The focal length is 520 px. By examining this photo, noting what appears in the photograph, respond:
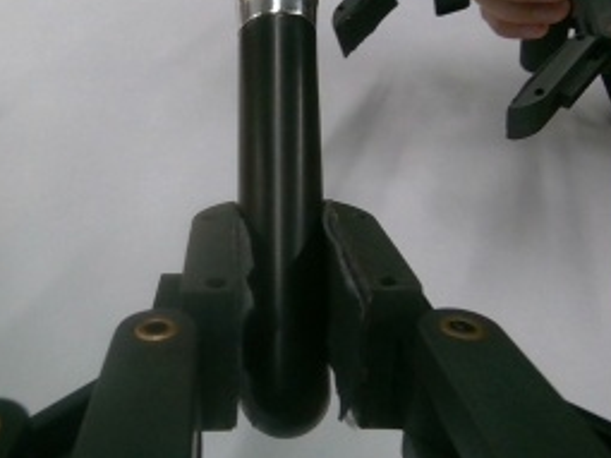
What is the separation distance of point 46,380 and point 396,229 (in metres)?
0.165

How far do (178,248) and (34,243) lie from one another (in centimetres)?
5.6

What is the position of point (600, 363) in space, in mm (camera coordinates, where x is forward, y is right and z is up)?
(228, 117, -54)

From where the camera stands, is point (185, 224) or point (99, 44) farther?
point (99, 44)

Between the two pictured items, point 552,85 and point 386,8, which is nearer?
point 552,85

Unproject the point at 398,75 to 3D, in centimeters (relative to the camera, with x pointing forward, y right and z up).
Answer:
(37.0, 6.3, 10.7)

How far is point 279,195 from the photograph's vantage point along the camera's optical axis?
0.281ft

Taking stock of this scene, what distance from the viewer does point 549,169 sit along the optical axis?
1.081 feet

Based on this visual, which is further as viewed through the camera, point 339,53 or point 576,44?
point 339,53

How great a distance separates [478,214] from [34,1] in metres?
0.302

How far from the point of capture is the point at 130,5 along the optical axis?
346mm

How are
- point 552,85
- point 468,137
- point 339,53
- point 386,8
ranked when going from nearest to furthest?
point 552,85 → point 386,8 → point 468,137 → point 339,53

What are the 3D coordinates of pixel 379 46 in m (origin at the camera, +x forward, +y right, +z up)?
(0.396, 0.054, 0.136)

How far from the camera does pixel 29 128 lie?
23.1 centimetres

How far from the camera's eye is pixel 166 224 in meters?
0.214

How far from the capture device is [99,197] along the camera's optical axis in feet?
0.700

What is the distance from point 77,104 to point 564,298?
250mm

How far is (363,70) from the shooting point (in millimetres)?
362

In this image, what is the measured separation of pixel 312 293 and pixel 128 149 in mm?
181

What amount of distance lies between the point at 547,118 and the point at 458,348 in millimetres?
169

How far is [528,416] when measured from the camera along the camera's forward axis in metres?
0.059

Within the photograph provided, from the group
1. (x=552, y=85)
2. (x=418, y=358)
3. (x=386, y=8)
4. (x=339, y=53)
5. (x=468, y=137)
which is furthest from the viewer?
(x=339, y=53)

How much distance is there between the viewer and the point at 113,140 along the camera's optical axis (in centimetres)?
24.2
